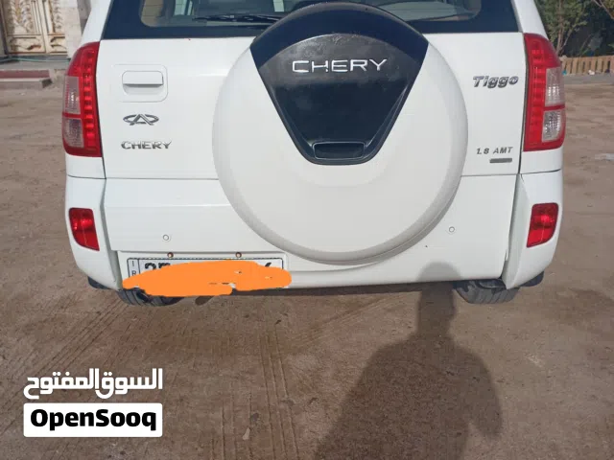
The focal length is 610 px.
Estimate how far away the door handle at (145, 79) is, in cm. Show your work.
Edges: (122, 78), (164, 78)
Physical size ≈ 13.3 cm
Apparent size = 164 - 122 = 42 px
Depth = focal length × physical size / apparent size = 610 × 13.3 / 42 = 193.2 cm
